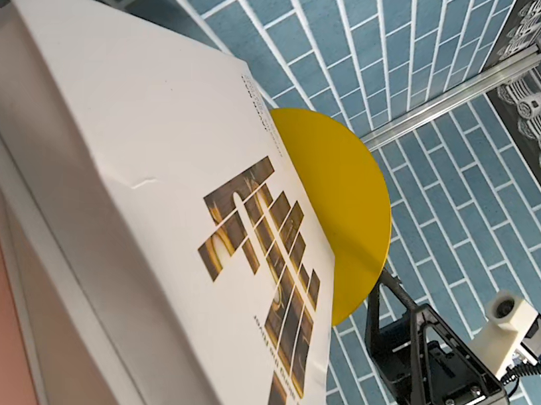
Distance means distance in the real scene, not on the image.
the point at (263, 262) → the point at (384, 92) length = 645 mm
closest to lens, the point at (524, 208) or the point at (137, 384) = the point at (137, 384)
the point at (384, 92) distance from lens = 779 mm
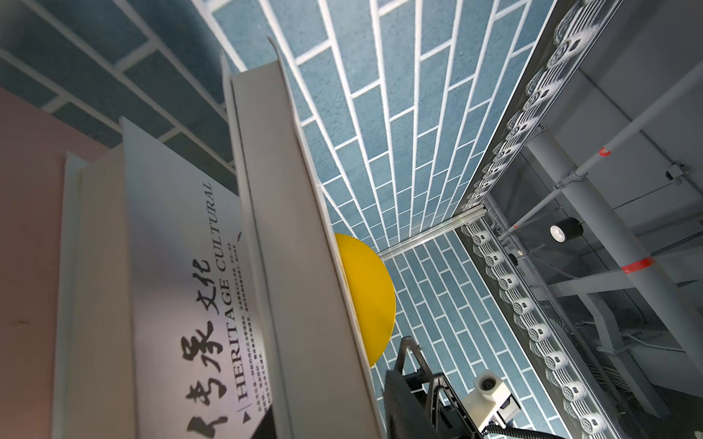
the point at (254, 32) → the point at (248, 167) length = 156 mm
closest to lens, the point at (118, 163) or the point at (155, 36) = the point at (118, 163)
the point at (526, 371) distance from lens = 748 mm
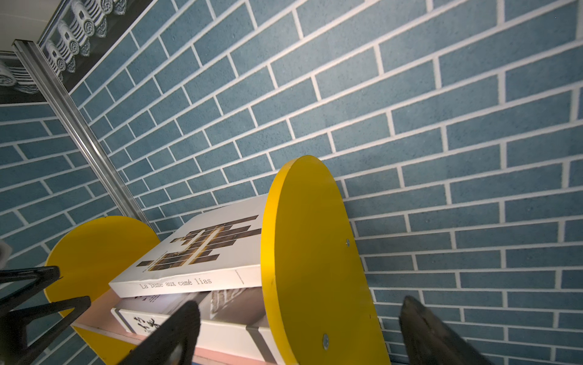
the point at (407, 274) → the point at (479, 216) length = 159 mm
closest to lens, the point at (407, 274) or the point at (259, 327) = the point at (259, 327)
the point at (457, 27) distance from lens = 248 mm
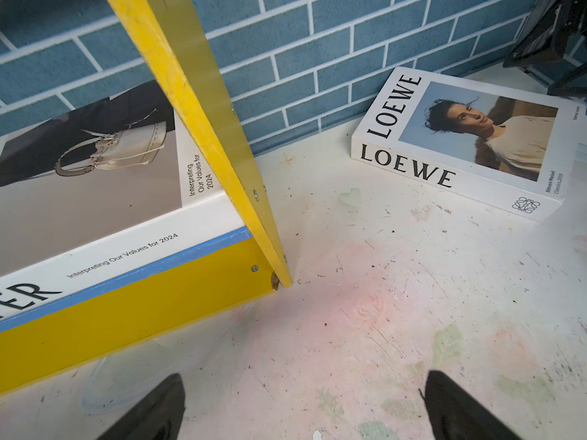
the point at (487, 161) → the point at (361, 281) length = 226 mm
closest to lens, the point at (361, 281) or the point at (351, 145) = the point at (361, 281)
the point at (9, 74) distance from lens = 318 mm
